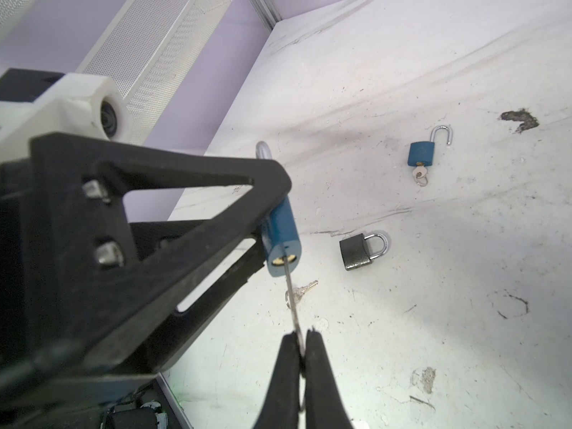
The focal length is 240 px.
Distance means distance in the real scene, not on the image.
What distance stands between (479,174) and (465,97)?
9.7cm

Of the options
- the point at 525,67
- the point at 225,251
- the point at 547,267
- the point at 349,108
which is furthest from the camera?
the point at 349,108

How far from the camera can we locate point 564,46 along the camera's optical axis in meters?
0.223

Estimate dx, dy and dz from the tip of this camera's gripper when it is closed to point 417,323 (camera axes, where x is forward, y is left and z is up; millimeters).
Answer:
(116, -114, -44)

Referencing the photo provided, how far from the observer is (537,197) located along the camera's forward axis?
0.195 m

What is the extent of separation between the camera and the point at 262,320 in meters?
0.304

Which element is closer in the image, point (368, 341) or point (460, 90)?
point (368, 341)

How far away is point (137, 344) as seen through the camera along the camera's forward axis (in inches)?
2.70

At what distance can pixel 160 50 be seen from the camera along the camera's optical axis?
1.151ft

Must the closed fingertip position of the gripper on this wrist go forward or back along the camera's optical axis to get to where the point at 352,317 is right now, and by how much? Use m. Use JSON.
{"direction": "forward", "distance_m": 0.150}

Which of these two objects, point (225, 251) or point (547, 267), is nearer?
point (225, 251)

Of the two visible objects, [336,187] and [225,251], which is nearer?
[225,251]

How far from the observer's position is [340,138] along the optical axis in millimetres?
344

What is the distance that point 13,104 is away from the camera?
0.109 metres

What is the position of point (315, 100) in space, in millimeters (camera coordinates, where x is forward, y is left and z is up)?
(406, -51, 183)

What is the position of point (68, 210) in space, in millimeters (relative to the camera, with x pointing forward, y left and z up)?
(66, 56, 1)

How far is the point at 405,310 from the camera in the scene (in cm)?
22.1

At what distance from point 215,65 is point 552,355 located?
67.7cm

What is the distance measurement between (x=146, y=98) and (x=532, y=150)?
1.545 feet

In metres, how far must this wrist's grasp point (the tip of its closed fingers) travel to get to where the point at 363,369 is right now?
0.168

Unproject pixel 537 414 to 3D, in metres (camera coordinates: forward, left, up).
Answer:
(0.156, -0.170, -0.126)

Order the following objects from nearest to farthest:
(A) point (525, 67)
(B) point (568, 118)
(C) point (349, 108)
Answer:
(B) point (568, 118)
(A) point (525, 67)
(C) point (349, 108)

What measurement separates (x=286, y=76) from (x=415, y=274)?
0.426m

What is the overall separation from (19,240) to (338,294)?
0.245 meters

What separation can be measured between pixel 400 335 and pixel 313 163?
9.09 inches

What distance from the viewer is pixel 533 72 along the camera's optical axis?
23.0 cm

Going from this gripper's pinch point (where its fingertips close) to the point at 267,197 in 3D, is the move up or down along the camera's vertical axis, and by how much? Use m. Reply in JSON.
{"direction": "up", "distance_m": 0.054}
